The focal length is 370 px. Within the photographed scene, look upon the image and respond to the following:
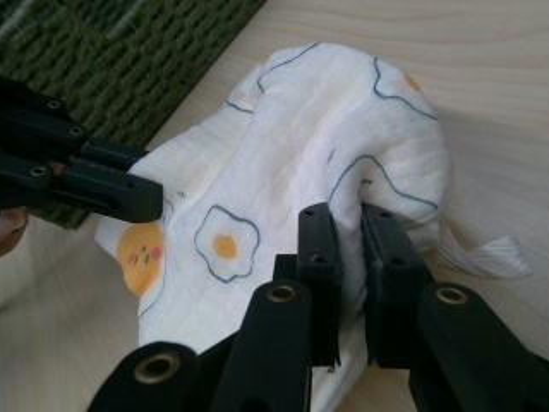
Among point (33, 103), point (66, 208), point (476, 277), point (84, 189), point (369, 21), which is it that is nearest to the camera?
point (476, 277)

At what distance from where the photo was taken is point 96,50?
29.2cm

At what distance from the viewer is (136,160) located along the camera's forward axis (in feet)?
0.581

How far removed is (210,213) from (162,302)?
0.145 feet

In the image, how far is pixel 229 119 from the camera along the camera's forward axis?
0.169m

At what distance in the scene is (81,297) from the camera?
11.28 inches

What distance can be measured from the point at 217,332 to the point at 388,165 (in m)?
0.081

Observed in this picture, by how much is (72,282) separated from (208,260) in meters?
0.217

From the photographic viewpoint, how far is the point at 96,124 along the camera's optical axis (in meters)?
0.314

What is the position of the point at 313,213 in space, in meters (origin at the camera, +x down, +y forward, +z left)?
(0.002, 0.096, -0.010)

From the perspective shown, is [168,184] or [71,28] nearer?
[168,184]

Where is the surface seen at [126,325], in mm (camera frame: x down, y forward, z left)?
(74, 239, 91)

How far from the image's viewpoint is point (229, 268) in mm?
132

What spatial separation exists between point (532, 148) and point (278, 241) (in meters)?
0.109

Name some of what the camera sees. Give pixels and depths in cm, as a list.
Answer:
- short white tape [482, 254]: 12.0 cm

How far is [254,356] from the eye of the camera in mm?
53

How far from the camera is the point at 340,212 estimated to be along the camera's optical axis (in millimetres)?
94

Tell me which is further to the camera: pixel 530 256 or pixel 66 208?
pixel 66 208
